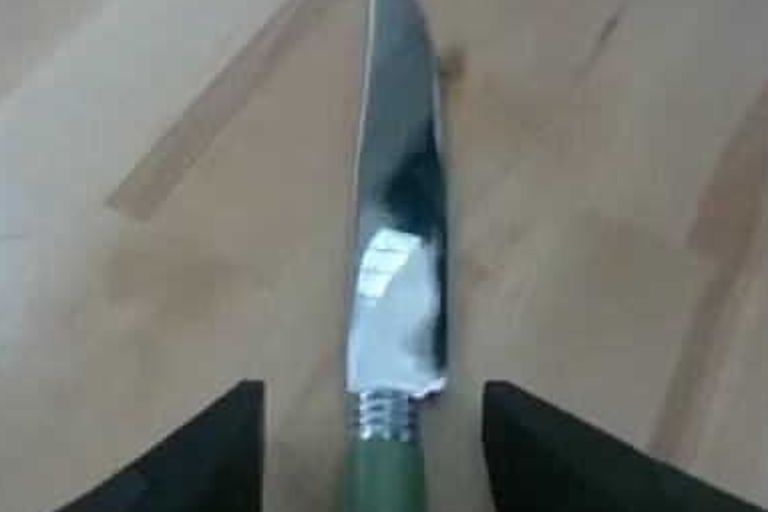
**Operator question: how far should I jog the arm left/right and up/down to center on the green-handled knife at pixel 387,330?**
0.1 in right and 0.5 in up

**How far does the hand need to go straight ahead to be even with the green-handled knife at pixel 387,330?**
0.2 in

